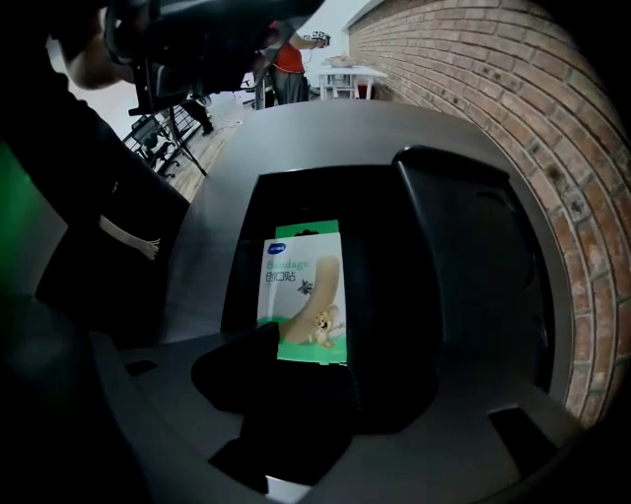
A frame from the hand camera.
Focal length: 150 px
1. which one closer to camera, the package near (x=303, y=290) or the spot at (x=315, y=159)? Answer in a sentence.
The closer one is the package near (x=303, y=290).
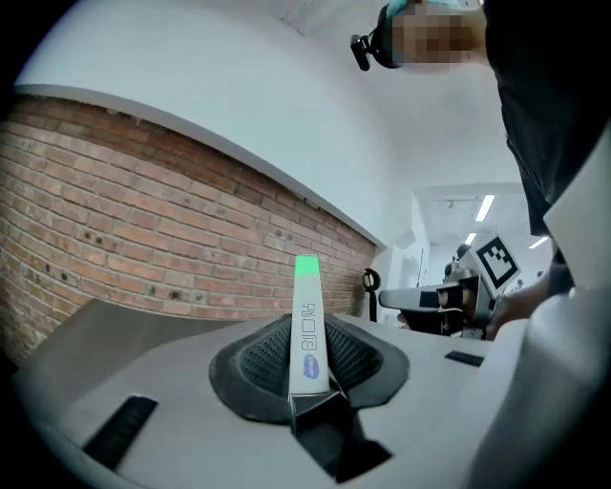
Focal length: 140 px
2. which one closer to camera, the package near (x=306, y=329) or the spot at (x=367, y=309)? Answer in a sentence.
The closer one is the package near (x=306, y=329).
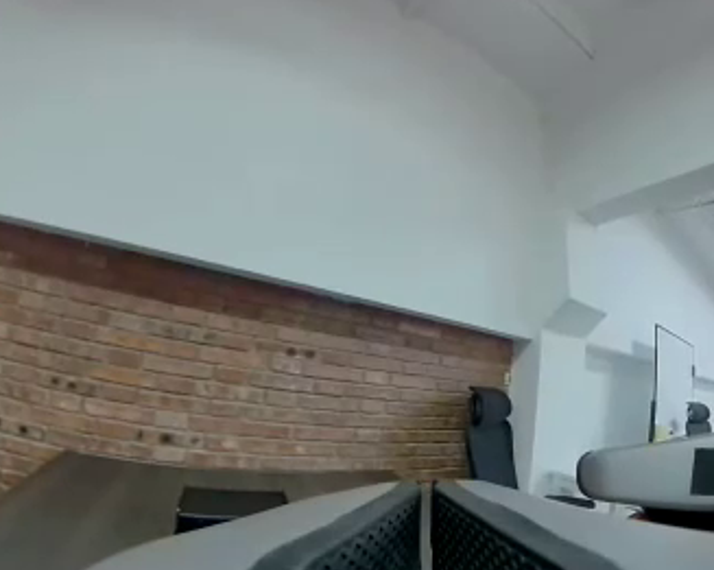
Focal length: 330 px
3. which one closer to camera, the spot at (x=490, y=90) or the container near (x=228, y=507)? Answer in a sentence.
The closer one is the container near (x=228, y=507).
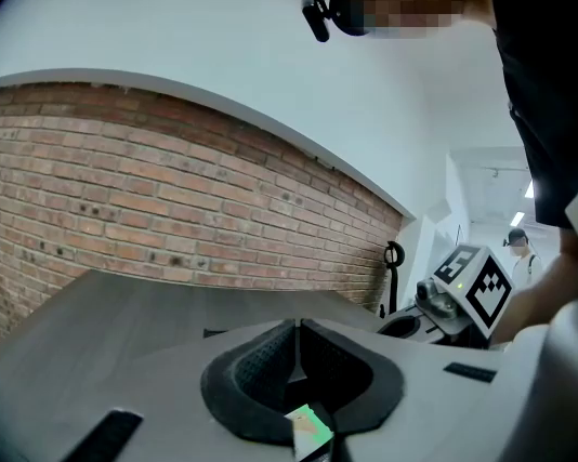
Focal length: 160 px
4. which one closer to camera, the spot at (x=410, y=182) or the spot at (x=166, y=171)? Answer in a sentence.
The closer one is the spot at (x=166, y=171).
